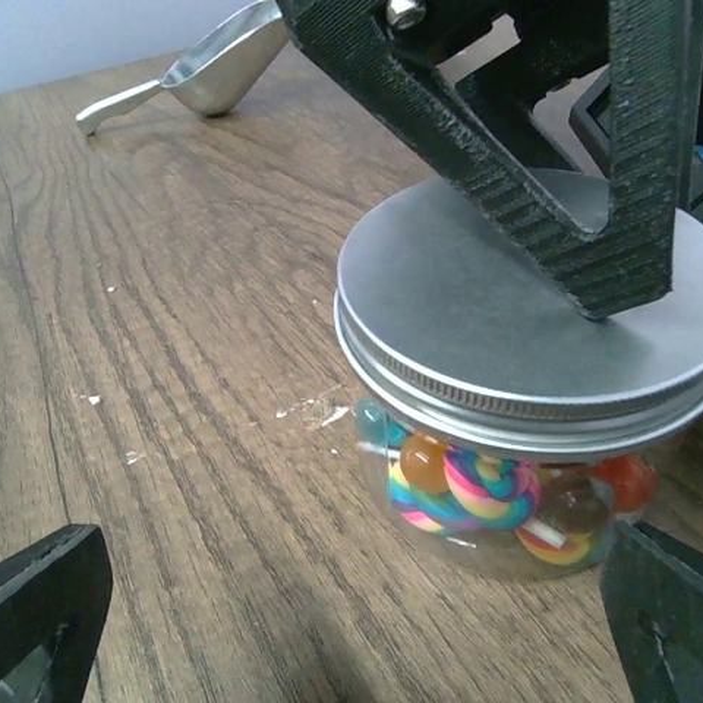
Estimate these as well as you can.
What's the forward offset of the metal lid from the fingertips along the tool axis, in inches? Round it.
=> 1
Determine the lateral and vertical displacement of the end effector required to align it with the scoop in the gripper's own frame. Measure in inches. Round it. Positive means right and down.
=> -4, -3
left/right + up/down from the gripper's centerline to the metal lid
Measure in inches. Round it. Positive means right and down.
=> 1, -1
